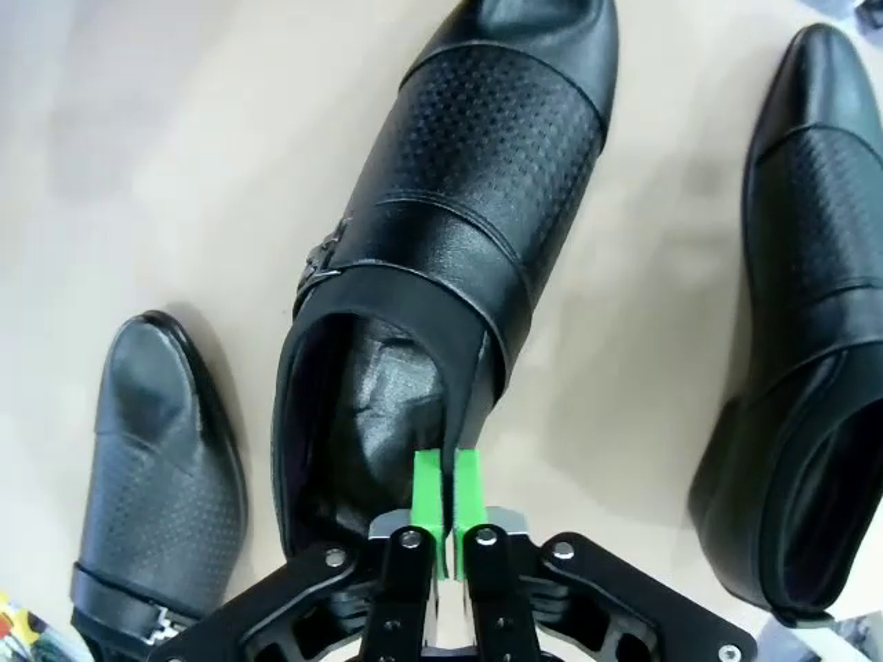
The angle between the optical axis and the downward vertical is 13 deg.
